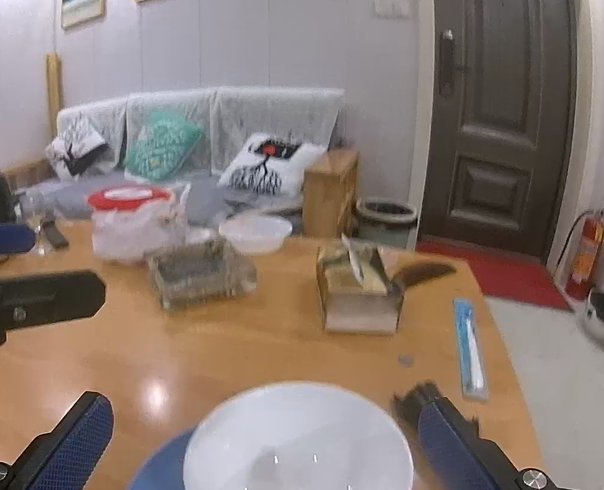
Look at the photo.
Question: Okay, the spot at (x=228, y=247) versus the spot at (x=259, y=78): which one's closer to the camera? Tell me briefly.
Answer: The spot at (x=228, y=247).

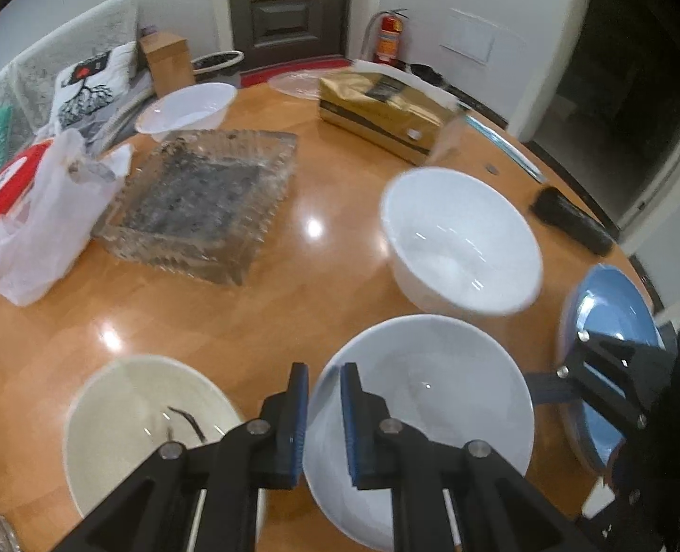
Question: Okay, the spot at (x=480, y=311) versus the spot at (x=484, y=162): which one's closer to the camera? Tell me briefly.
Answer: The spot at (x=480, y=311).

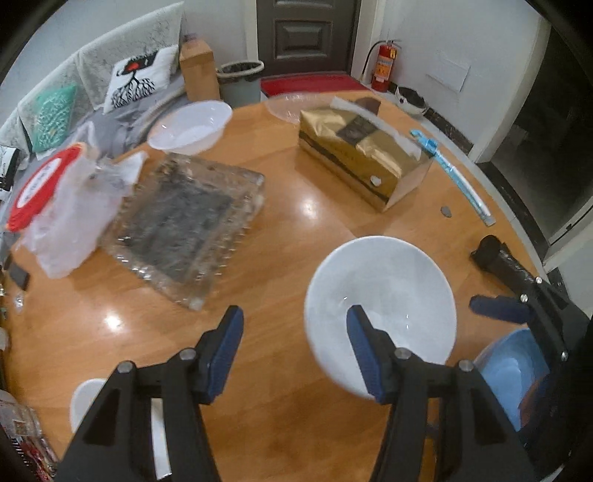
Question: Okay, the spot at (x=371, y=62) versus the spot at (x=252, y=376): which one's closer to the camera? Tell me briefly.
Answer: The spot at (x=252, y=376).

